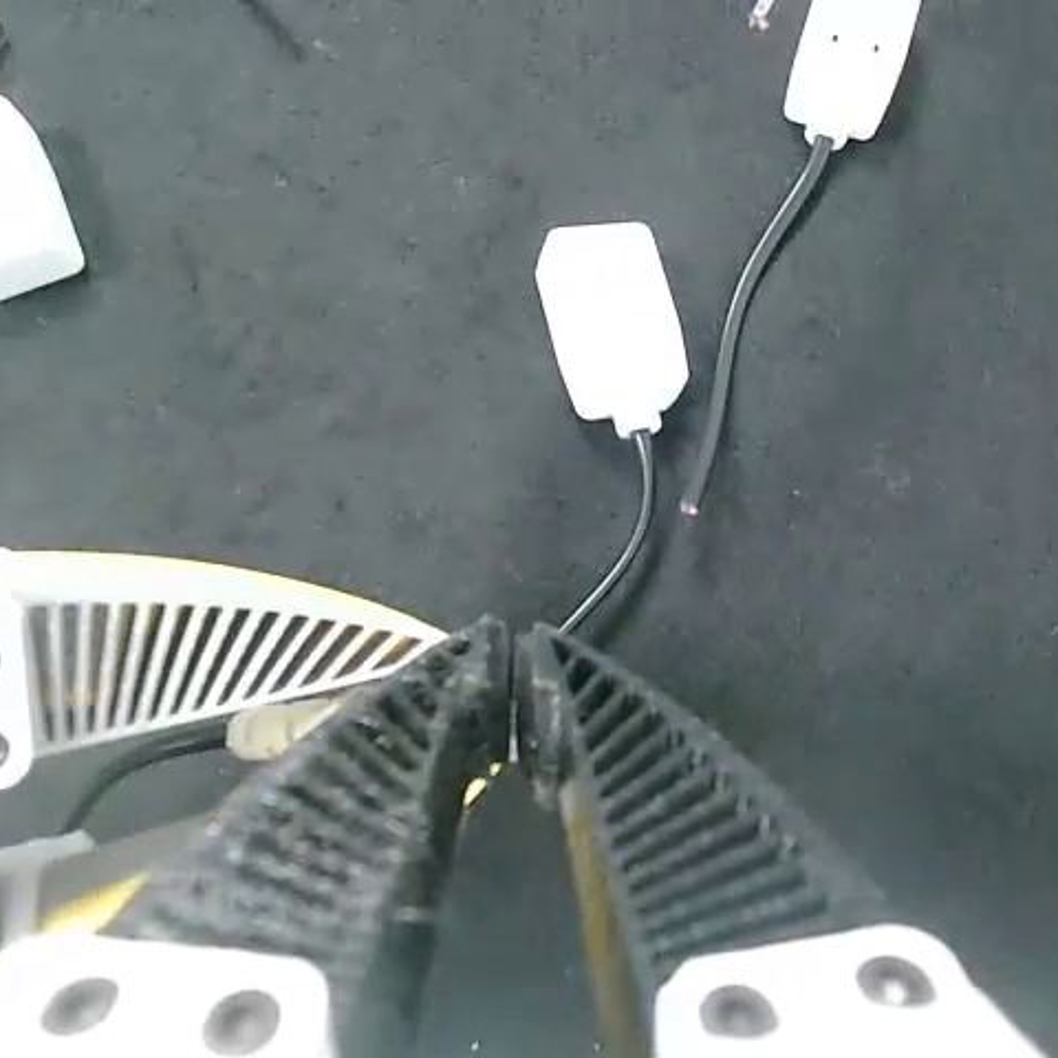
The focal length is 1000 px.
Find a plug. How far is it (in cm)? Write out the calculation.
Location: (600, 276)
Endpoints: (588, 226), (640, 429)
Apparent size = √((640 − 588)² + (429 − 226)²) = 210 px
True size ≈ 5.4 cm
Distance from the camera = focal length × true size ÷ apparent size = 1000 × 5.4 ÷ 210 = 25.7 cm
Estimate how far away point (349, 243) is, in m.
0.281
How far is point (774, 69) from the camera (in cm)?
29.5
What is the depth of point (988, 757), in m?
0.246
